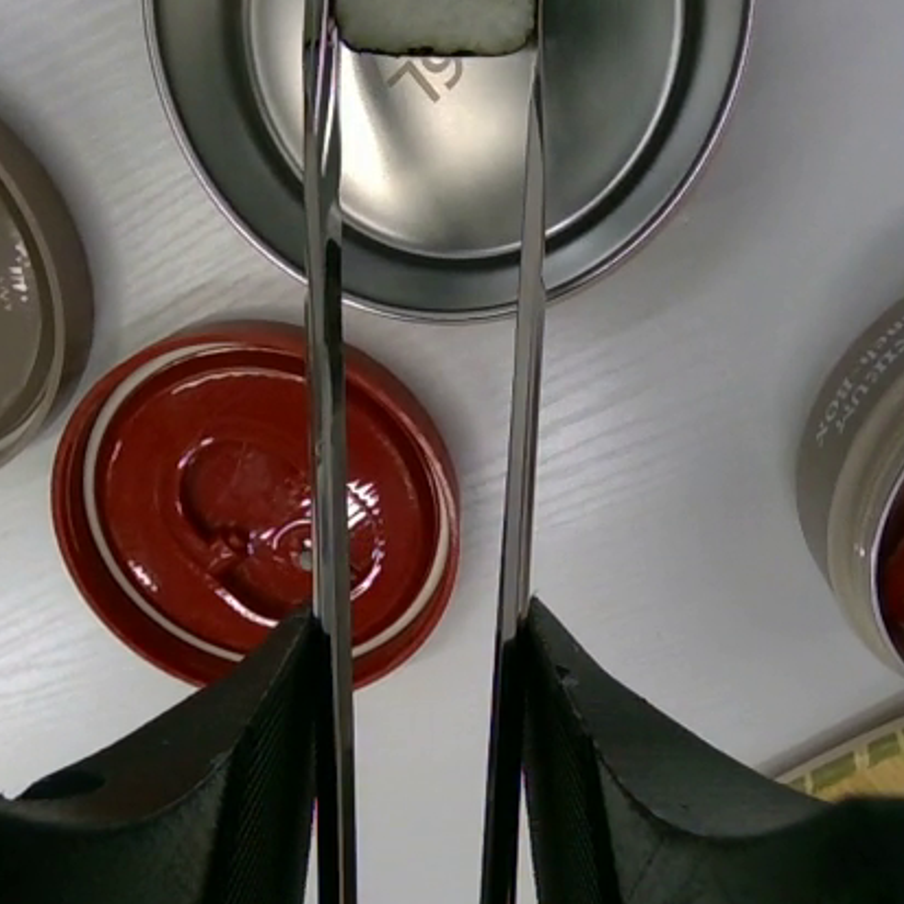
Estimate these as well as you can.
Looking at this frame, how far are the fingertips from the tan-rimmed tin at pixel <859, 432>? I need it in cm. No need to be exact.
From the fingertips, the distance to the tan-rimmed tin at pixel <859, 432> comes to 12 cm.

